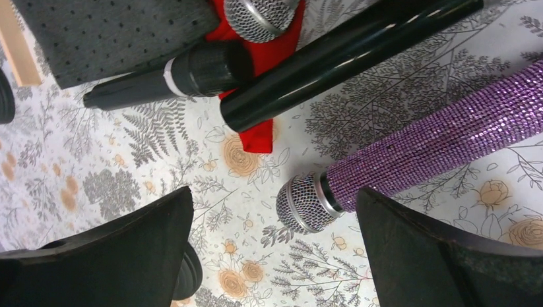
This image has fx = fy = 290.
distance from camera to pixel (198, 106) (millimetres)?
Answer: Around 299mm.
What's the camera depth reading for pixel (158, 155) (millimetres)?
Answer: Around 347mm.
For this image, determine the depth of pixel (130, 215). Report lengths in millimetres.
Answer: Around 103mm.
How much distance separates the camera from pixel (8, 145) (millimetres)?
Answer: Around 514mm.
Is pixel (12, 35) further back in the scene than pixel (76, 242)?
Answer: Yes.
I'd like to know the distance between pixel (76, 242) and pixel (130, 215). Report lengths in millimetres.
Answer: Around 26mm.
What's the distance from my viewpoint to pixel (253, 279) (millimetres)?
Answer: Around 333mm.
